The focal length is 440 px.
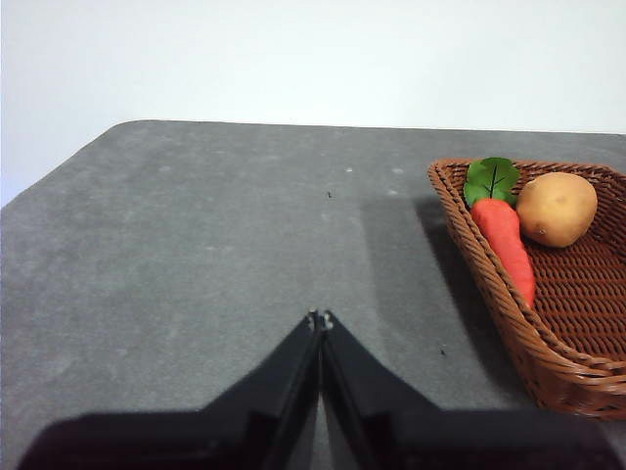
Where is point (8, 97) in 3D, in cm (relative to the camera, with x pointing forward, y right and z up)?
(71.5, -50.2, 22.3)

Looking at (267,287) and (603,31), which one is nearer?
(267,287)

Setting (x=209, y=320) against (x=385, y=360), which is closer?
(x=385, y=360)

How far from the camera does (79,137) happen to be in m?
0.753

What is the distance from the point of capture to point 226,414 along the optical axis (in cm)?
5.7

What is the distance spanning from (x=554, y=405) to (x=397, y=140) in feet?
1.707

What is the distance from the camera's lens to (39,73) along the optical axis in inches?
27.58

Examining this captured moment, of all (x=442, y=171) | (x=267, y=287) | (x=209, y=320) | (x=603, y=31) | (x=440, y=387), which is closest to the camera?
(x=440, y=387)

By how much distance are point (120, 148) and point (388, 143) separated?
39.7cm

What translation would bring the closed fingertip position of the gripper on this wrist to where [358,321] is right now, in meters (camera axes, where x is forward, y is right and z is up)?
(0.199, 0.029, -0.037)

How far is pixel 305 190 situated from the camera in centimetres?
52.8

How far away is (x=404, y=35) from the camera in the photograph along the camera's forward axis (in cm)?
68.9

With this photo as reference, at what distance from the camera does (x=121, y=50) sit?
68.8 centimetres

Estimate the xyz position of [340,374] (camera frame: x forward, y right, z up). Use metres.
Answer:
(0.092, 0.004, -0.029)

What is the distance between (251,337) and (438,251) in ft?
0.670

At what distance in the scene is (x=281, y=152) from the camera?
25.35 inches

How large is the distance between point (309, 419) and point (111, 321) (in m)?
0.253

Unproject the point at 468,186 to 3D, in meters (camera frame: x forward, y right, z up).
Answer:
(0.435, 0.144, 0.048)

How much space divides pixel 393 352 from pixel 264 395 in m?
0.236

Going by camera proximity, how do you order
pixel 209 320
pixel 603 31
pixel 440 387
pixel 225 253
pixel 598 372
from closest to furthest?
pixel 598 372, pixel 440 387, pixel 209 320, pixel 225 253, pixel 603 31

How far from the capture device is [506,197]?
427 mm

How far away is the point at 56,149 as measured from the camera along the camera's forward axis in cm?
76.2

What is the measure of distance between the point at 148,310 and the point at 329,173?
0.315m

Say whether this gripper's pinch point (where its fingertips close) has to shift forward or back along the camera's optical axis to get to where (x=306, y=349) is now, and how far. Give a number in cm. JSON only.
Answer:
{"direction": "back", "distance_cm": 2.9}

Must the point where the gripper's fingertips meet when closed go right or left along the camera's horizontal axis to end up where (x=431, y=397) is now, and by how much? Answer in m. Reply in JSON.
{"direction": "right", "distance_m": 0.069}

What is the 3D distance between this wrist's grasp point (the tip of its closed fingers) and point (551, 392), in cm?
18.0

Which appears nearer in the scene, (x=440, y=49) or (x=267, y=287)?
(x=267, y=287)
